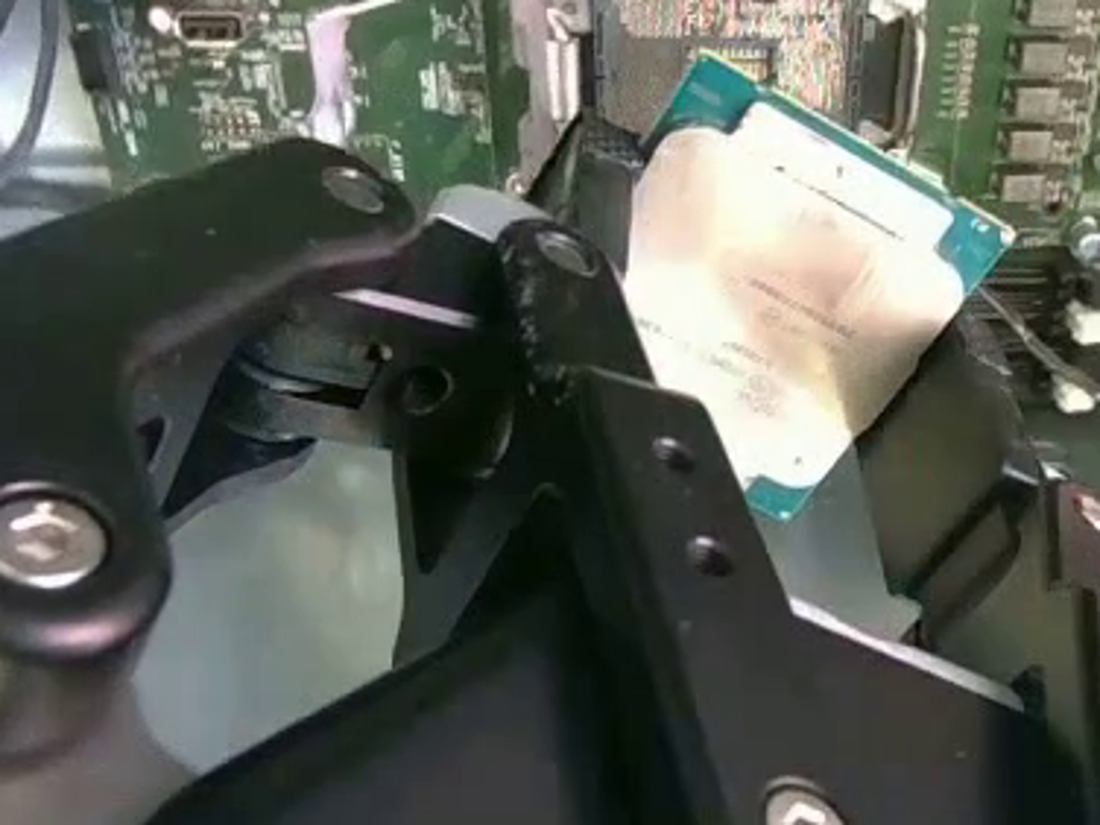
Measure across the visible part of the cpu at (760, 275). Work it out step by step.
Physical span ≈ 4.4 cm
Edge pixels: (635, 181), (902, 381)
Span in pixels = √((902 − 635)² + (381 − 181)²) = 334 px
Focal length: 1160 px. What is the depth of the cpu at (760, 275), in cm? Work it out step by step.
Distance = focal length × physical span ÷ span in pixels = 1160 × 4.4 ÷ 334 = 15.3 cm
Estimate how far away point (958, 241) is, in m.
0.144
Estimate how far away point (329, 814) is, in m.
0.061
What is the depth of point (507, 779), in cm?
6.8
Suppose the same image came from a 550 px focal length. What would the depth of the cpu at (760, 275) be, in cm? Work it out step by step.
Distance = focal length × physical span ÷ span in pixels = 550 × 4.4 ÷ 334 = 7.2 cm
